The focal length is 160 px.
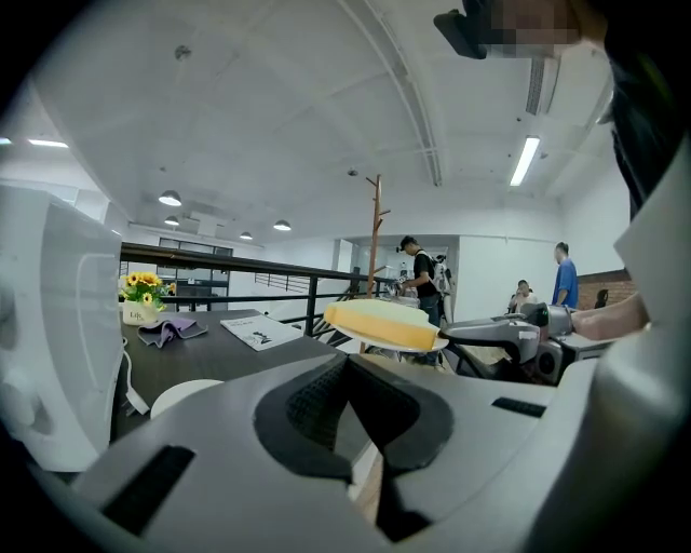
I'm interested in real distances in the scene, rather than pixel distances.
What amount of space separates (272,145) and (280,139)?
0.754 feet

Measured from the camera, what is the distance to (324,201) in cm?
473.2

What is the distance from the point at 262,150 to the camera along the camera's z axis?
2.707 meters

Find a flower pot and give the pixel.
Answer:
(138, 299)

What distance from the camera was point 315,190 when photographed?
428.5 cm

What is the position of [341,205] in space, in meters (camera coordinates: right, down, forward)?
(-0.087, -2.117, 4.585)

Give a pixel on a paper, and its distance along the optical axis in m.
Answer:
(259, 331), 0.503 m

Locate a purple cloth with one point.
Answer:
(167, 328)

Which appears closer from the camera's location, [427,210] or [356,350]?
[356,350]

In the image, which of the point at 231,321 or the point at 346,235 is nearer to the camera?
the point at 231,321

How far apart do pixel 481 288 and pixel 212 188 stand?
7311 mm

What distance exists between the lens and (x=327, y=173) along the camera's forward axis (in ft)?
11.723

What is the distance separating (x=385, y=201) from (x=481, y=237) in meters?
2.423

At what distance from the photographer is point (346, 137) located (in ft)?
8.181

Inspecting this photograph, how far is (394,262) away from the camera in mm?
4737

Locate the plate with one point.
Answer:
[439,342]

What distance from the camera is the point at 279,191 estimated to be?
4.280 m

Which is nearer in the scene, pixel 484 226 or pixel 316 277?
pixel 316 277

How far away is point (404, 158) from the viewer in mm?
2834

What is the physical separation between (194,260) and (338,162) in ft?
11.891

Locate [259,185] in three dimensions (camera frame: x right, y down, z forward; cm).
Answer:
(-234.4, -255.4, 387.8)
